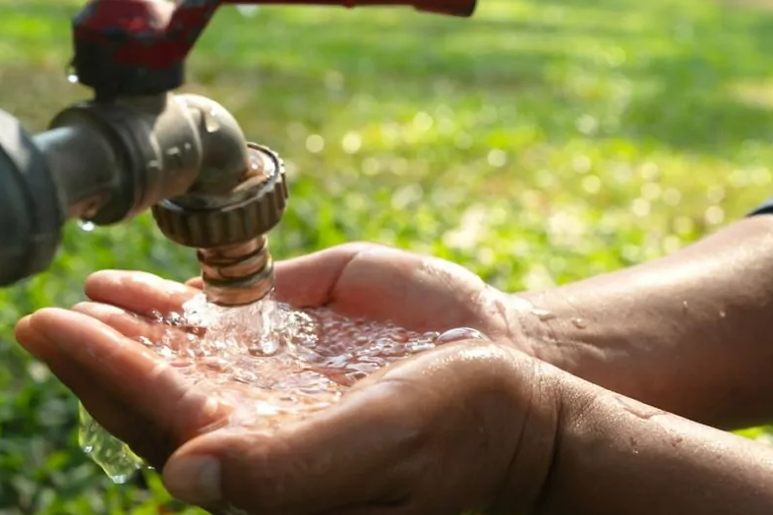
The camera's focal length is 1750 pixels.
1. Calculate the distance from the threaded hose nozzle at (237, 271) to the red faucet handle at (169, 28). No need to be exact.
10 centimetres
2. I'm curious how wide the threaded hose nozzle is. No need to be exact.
2 centimetres
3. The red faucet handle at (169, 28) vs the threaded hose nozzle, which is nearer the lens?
the red faucet handle
